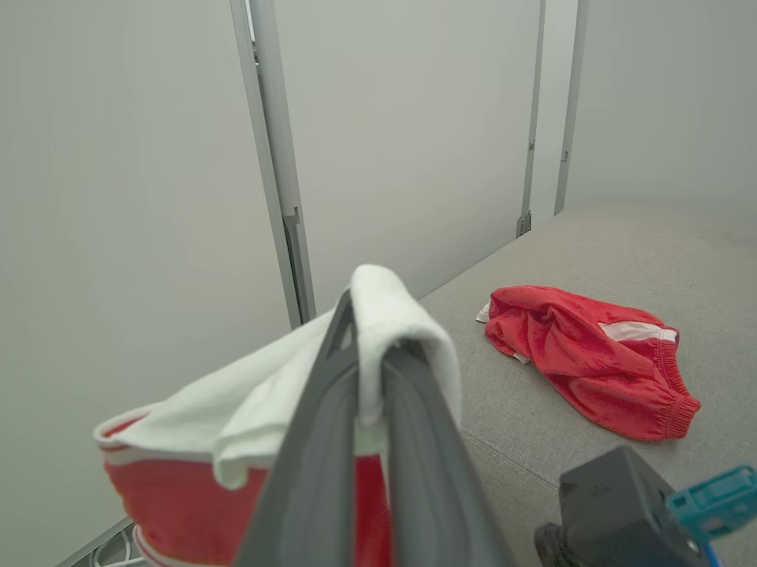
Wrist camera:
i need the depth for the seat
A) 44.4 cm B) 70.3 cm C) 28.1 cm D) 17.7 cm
B)

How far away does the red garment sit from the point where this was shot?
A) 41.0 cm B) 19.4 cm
A)

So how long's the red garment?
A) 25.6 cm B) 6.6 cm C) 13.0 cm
A)

